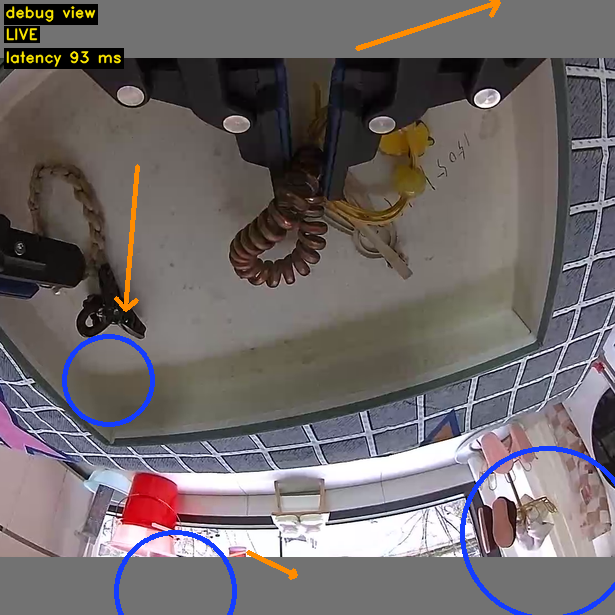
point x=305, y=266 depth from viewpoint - 14 centimeters.
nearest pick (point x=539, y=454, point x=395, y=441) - Point x=395, y=441.
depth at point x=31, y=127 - 10 centimeters.
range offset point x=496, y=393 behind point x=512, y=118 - 13 centimeters.
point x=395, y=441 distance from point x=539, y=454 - 162 centimeters.
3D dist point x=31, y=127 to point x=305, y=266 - 14 centimeters.
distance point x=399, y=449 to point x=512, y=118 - 26 centimeters.
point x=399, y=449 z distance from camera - 27 centimeters.
